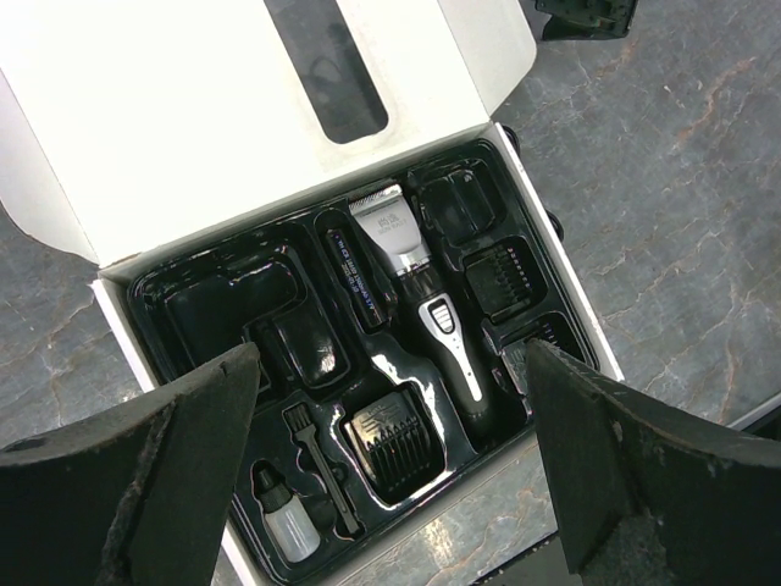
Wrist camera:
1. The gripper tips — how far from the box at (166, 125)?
19.9 centimetres
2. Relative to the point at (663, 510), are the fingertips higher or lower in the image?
higher
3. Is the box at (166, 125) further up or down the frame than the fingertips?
up
